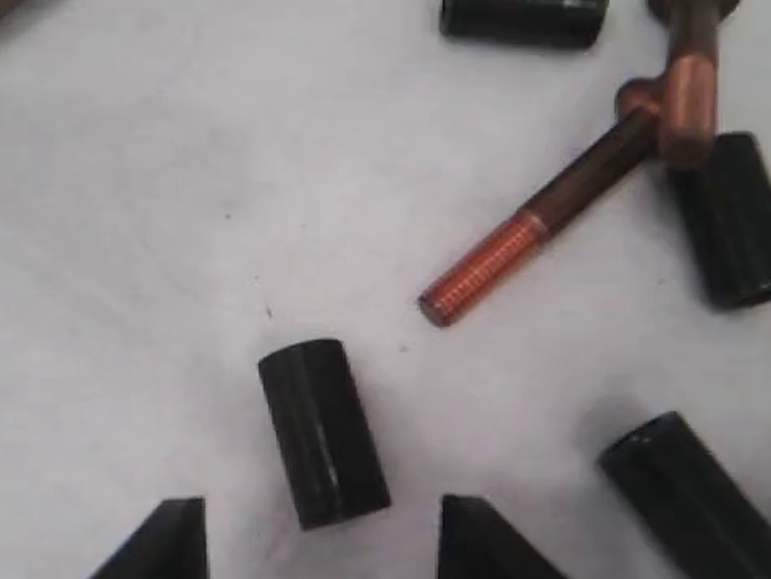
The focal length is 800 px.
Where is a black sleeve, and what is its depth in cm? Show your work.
Pixel: (325, 431)
Endpoints: (298, 343), (347, 519)
Apparent size = sqrt((347 - 298)**2 + (519 - 343)**2) = 183 px
True size ~ 3.6 cm
Depth = focal length * true size / apparent size = 800 * 3.6 / 183 = 15.7 cm
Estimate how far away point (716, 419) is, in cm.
17.6
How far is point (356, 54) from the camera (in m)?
0.196
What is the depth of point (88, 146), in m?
0.186
